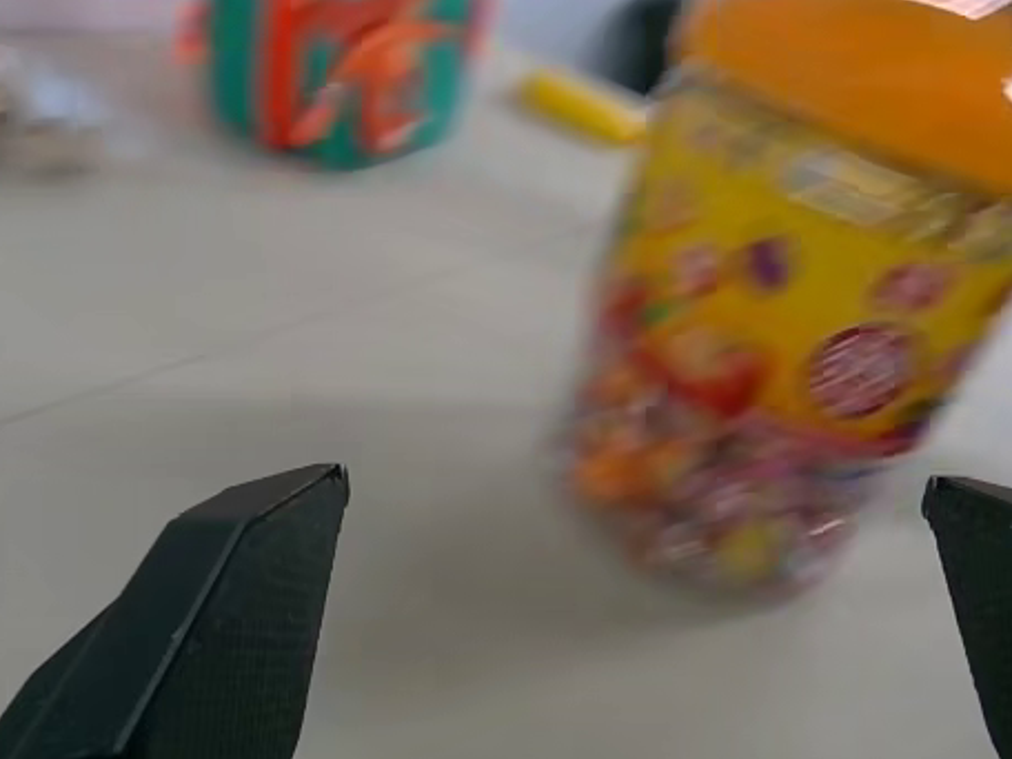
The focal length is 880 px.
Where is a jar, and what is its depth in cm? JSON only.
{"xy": [820, 278], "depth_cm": 25.4}
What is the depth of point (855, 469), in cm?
28.3
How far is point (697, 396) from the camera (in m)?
0.298
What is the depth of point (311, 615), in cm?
9.1
